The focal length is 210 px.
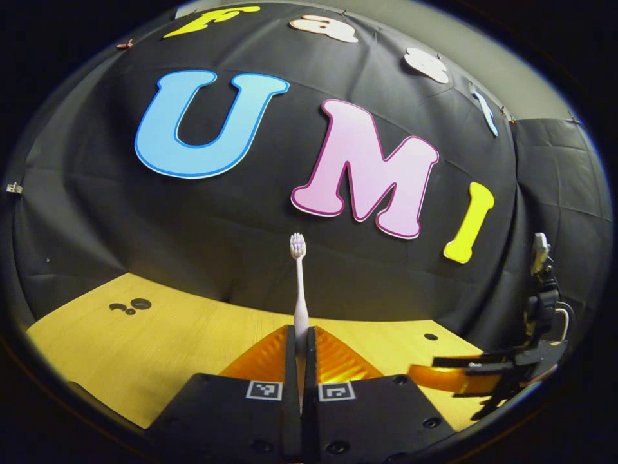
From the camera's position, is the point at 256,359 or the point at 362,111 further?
the point at 362,111

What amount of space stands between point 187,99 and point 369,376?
21.30 inches

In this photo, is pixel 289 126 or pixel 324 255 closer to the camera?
pixel 289 126

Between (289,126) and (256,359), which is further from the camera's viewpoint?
(289,126)

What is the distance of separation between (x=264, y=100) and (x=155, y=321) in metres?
0.572

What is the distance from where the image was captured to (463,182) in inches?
19.95

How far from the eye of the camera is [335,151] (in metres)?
0.408

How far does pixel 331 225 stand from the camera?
45.9 centimetres

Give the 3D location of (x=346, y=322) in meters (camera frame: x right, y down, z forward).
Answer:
(0.110, 0.300, 0.545)

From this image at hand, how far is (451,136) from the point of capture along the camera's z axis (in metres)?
0.462

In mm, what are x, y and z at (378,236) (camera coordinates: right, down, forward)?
(172, 13, 492)

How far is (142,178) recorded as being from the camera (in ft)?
1.099

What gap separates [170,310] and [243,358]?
0.420 meters

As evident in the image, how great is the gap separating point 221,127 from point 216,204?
0.606 feet

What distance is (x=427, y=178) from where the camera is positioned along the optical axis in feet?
1.561

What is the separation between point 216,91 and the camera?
1.011ft

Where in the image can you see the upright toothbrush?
(299, 283)

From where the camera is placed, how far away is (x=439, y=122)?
443 millimetres
